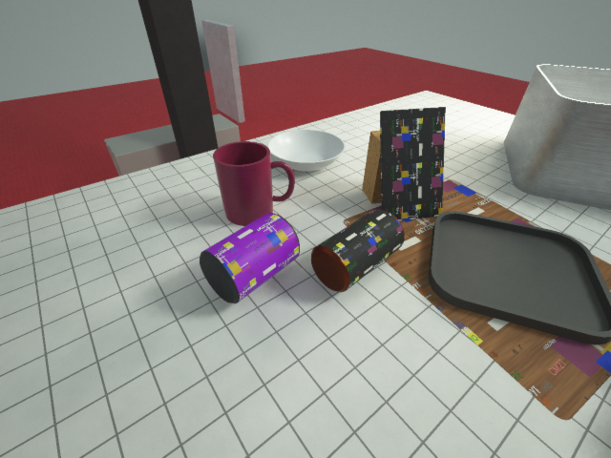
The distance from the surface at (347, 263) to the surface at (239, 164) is 26.7 cm.
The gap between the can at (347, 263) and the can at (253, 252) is 1.7 cm.
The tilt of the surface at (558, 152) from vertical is 0 deg.
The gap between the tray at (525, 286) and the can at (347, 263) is 4.3 cm.
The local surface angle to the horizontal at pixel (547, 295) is 0 deg.
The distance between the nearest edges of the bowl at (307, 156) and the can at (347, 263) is 18.0 cm.
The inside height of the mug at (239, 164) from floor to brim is 10.6 cm.
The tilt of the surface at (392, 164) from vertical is 25 deg.
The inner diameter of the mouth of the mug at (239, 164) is 7.5 cm.
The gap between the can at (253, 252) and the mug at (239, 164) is 4.9 cm.
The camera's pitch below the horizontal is 39 deg.
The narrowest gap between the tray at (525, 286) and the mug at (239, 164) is 22.8 cm.
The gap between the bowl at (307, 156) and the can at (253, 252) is 19.0 cm.
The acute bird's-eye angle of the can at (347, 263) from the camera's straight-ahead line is 47 deg.
